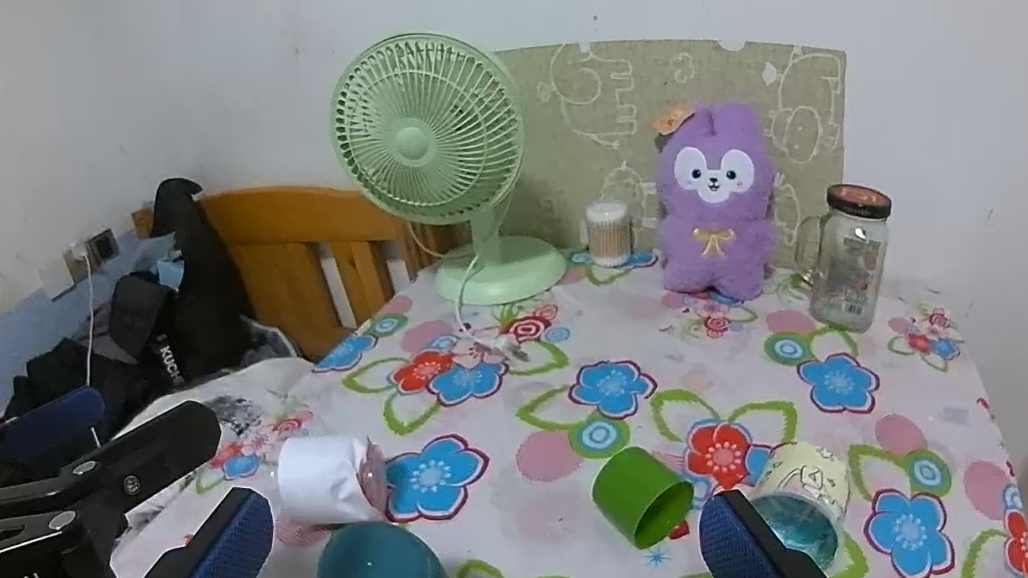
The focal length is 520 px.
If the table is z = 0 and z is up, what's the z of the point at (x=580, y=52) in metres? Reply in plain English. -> It's 0.279 metres up.
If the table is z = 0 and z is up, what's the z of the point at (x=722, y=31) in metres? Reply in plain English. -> Its height is 0.301 metres.
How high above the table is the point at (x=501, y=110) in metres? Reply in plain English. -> Its height is 0.234 metres.
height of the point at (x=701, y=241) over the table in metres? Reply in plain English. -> Its height is 0.069 metres.
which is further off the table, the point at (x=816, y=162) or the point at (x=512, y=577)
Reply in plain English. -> It's the point at (x=816, y=162).
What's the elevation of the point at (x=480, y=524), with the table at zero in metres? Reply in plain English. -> It's 0.000 metres up.
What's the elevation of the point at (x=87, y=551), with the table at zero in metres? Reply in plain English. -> Its height is 0.234 metres.
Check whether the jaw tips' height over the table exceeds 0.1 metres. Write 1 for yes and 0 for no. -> 1
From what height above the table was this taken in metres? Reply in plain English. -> It's 0.297 metres up.
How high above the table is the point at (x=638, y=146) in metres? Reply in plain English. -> Its height is 0.150 metres.
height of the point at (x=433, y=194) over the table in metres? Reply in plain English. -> Its height is 0.154 metres.
